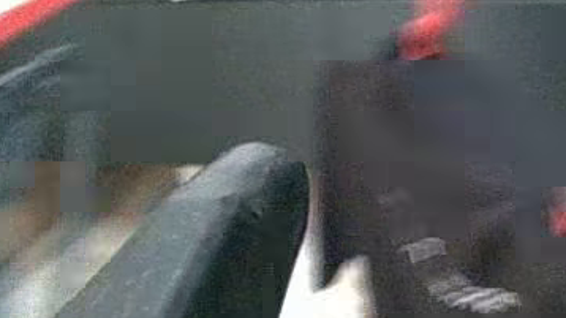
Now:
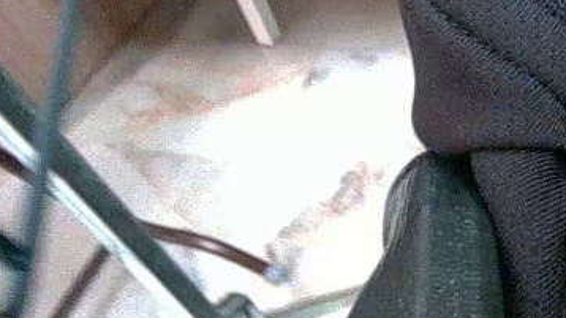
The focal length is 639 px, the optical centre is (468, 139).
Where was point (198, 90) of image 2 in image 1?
hidden
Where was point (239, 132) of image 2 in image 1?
hidden
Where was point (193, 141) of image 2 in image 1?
hidden
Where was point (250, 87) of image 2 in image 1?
hidden
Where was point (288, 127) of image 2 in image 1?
hidden
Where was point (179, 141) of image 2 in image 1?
hidden
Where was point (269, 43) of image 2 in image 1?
hidden
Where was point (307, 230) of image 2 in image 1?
out of view
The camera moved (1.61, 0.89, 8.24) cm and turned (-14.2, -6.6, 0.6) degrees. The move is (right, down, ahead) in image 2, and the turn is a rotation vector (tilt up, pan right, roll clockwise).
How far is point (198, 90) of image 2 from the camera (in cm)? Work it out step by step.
Match in image 1: hidden, so can't triangulate
Depth ~ 119.8 cm
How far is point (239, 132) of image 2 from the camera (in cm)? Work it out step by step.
Match in image 1: hidden, so can't triangulate
Depth ~ 111.2 cm
